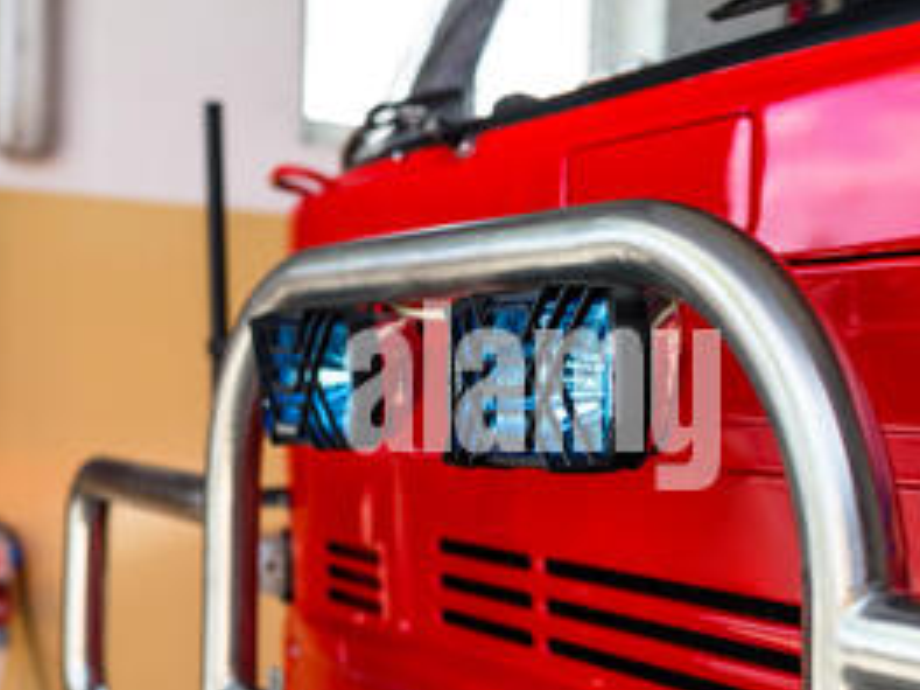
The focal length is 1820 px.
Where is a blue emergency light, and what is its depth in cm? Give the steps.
Pixel: (550, 380)
Edge pixels: (453, 408), (645, 352)
Apparent size = √((645 - 453)² + (408 - 352)²) = 200 px
True size ≈ 19.0 cm
Depth = focal length · true size / apparent size = 1820 · 19.0 / 200 = 172.9 cm
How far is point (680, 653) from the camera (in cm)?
204.1
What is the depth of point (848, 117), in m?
1.848
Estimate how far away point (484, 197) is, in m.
2.305
